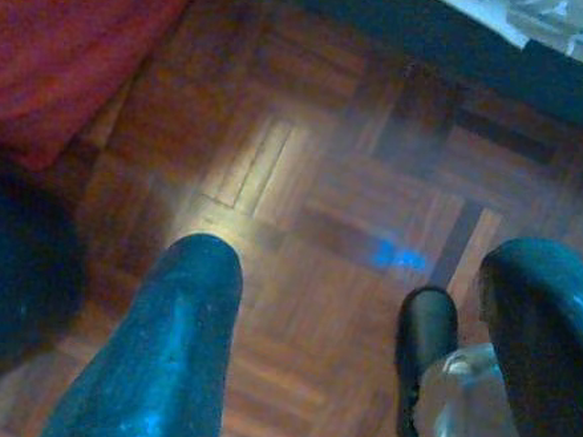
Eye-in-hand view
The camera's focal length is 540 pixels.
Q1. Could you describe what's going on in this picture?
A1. The camera looks down at a brown wooden parquet floor, with dark, rounded gripper fingers reaching in from the bottom. Red fabric hangs in the top left corner, and a dark edge with something pale on it crosses the top right. The picture is blurry and grainy, and a bright blue spot glows on the floor.

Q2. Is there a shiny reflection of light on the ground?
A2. Yes, there is.

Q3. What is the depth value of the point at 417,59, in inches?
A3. 25.5 in.

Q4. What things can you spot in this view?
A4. Parquet floor, red fabric, dark gripper fingers, a black rounded object, a clear shiny object, a dark edge with pale items.

